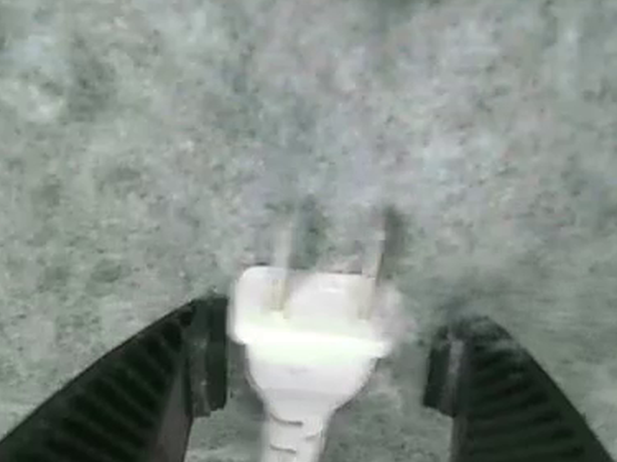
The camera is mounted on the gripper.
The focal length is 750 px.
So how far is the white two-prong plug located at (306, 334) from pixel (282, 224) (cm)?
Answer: 1.9 cm.
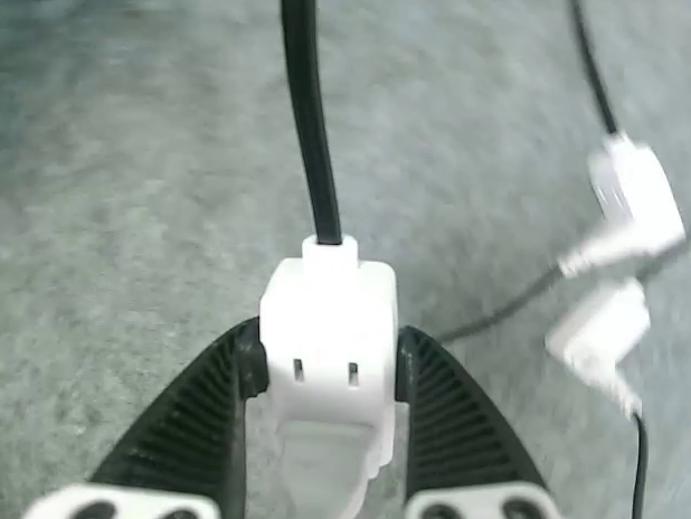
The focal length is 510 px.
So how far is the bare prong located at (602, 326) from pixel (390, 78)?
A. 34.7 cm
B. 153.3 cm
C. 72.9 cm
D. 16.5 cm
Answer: D
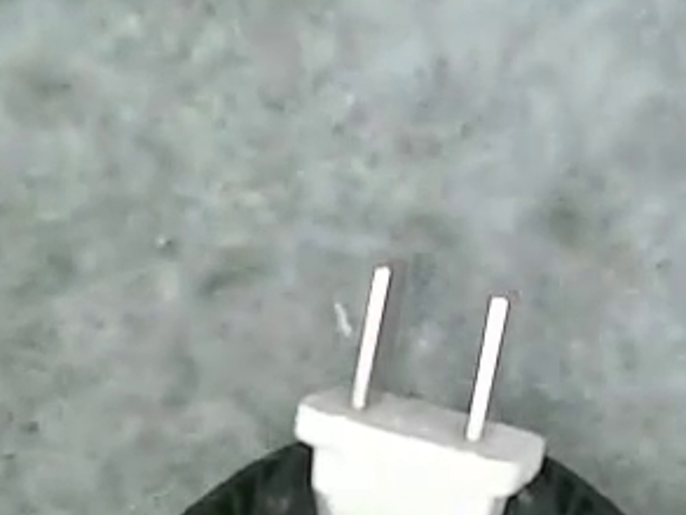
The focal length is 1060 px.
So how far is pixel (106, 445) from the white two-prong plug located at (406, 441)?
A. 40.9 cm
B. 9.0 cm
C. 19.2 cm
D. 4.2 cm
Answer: D
